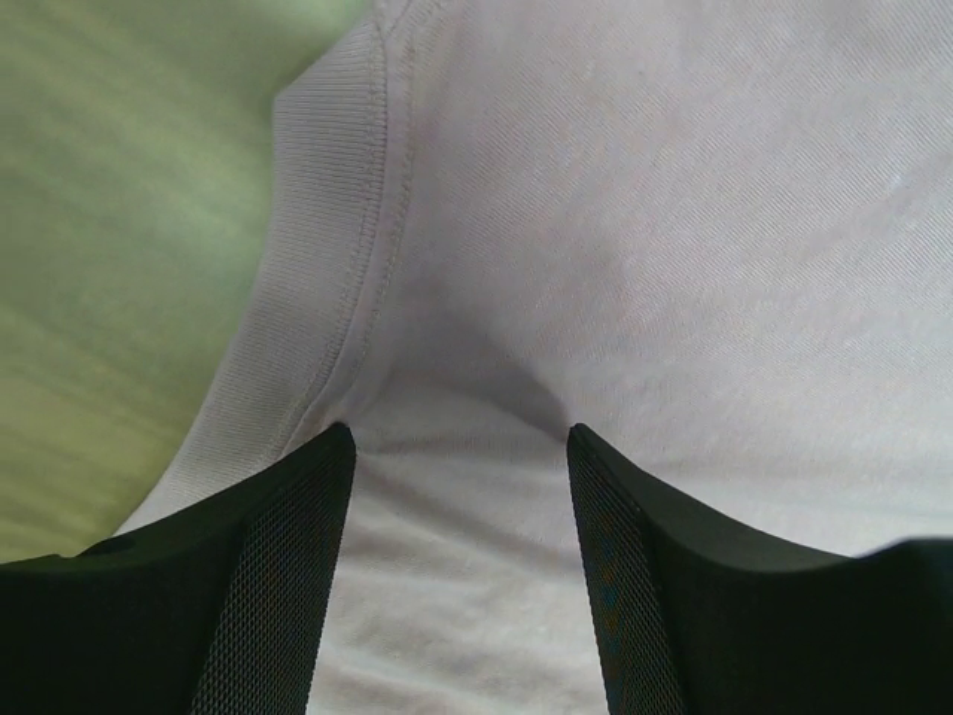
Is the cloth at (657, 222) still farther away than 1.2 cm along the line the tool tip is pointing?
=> yes
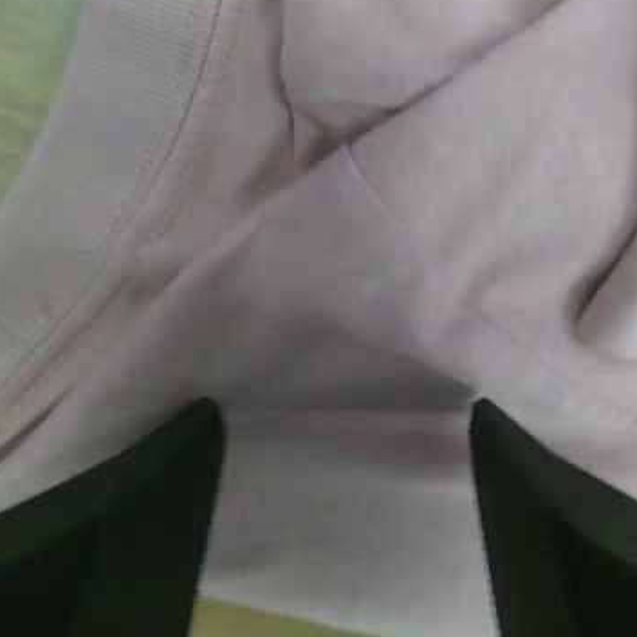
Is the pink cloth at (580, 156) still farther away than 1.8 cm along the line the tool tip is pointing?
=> yes
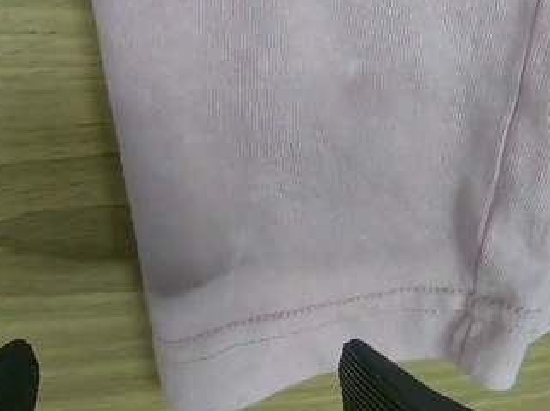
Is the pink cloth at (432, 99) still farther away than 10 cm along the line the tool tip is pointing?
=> no
